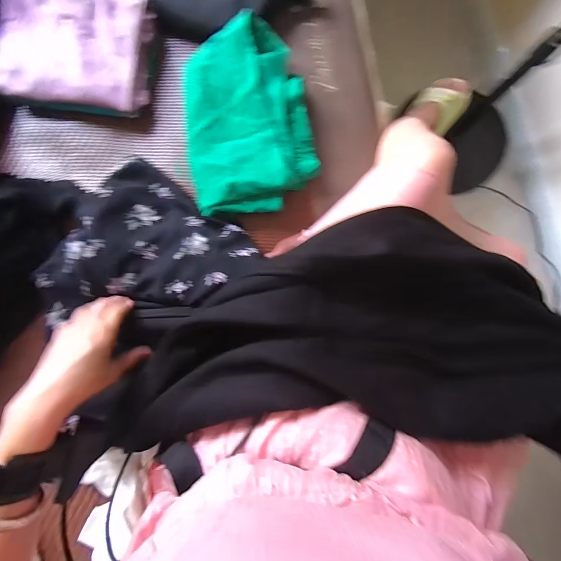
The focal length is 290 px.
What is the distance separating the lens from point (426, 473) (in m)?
0.269

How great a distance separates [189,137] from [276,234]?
0.198 m

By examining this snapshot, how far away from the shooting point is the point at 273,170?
0.397m

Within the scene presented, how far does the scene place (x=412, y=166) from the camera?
351 mm

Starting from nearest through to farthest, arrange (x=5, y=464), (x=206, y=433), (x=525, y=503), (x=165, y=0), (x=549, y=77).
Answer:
(x=5, y=464) < (x=206, y=433) < (x=165, y=0) < (x=549, y=77) < (x=525, y=503)

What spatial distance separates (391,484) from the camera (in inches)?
10.21

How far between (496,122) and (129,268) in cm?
109.6

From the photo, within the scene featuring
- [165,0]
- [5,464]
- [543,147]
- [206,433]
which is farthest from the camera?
[543,147]

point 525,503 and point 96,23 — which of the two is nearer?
point 96,23

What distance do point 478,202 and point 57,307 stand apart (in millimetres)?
1152

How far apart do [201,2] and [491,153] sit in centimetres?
94.5

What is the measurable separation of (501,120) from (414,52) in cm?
36.4

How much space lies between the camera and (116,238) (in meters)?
0.393

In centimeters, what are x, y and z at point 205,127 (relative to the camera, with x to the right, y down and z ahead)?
(-11.1, -22.5, 41.3)

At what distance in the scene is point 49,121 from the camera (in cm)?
45.4

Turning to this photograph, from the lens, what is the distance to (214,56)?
0.399m

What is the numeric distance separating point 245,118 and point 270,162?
78mm

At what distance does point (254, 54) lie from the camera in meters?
0.381

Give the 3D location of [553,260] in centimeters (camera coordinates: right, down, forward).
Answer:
(83.4, -6.6, 90.6)

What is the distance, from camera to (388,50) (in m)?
0.979

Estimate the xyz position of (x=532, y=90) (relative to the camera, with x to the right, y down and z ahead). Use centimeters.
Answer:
(70.2, -53.5, 80.0)

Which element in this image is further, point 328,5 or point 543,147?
point 543,147

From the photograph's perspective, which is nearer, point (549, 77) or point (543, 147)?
point (549, 77)
